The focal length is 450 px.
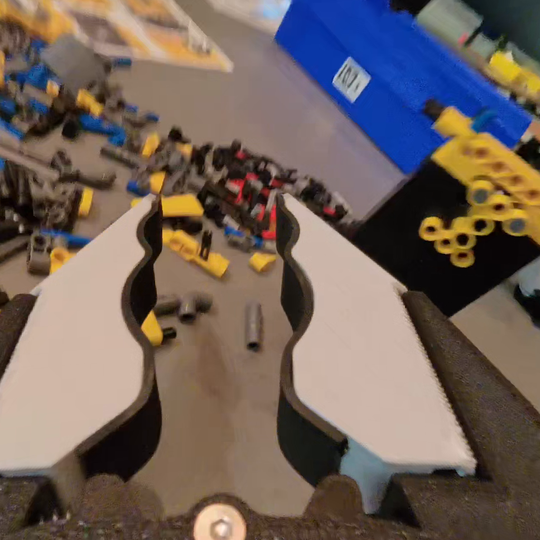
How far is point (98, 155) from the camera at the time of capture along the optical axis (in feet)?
0.753

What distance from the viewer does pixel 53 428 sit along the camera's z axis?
6.5 cm

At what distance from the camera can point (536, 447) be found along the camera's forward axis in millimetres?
71

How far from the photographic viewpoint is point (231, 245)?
0.819 ft

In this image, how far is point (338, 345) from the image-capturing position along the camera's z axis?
8.4 centimetres

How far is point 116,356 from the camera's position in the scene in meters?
0.078

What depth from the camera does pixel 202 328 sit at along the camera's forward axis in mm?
200

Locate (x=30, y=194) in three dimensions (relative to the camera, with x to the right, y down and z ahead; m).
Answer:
(-0.101, -0.032, 0.176)

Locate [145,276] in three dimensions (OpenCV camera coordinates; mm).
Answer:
(-29, 1, 100)

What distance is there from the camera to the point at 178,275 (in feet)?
0.691

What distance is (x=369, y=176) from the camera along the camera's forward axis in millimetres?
446

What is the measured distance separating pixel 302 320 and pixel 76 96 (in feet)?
0.719

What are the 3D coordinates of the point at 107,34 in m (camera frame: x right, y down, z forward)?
(-0.128, -0.184, 0.325)
